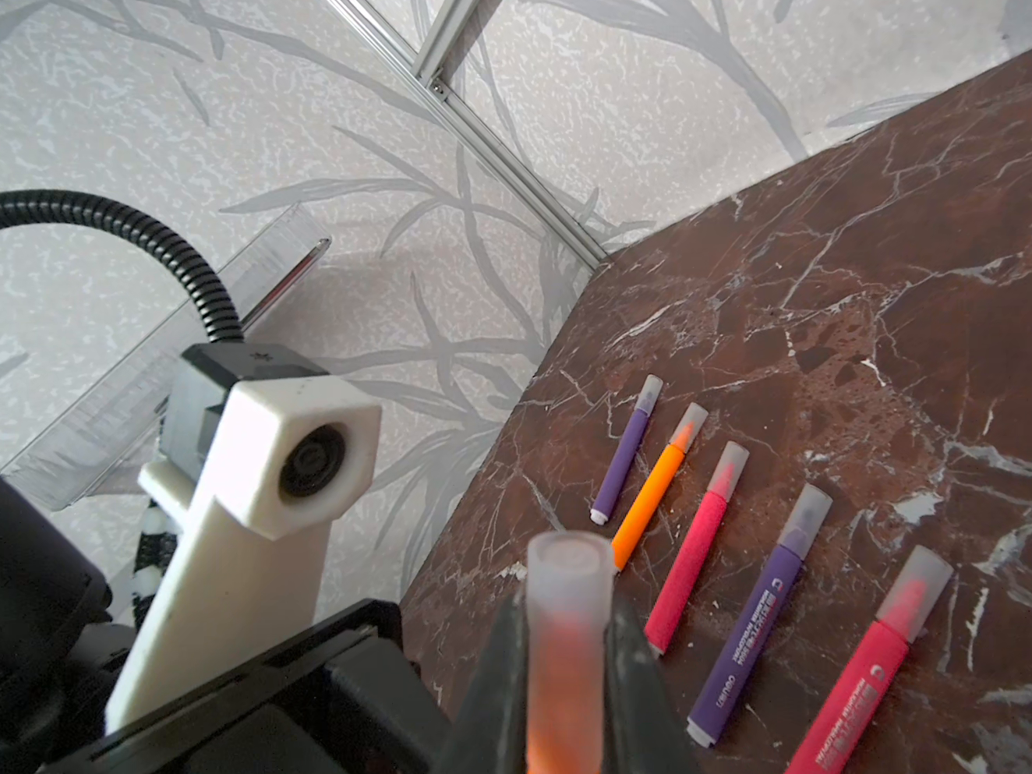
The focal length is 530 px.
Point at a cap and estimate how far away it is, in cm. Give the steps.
Position in the image: (923, 578)
Edges: (893, 630), (936, 555)
Size in the image = √((936 - 893)² + (630 - 555)²) = 86 px
Physical size ≈ 3.6 cm
Distance = focal length × physical size / size in the image = 530 × 3.6 / 86 = 22.2 cm
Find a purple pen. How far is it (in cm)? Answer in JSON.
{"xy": [772, 588], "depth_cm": 27.6}
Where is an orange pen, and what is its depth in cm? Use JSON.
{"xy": [673, 455], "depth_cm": 40.5}
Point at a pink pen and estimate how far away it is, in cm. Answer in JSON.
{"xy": [663, 620], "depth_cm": 31.6}
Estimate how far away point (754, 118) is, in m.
0.60
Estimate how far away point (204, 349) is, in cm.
13.4
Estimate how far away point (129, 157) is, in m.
0.62
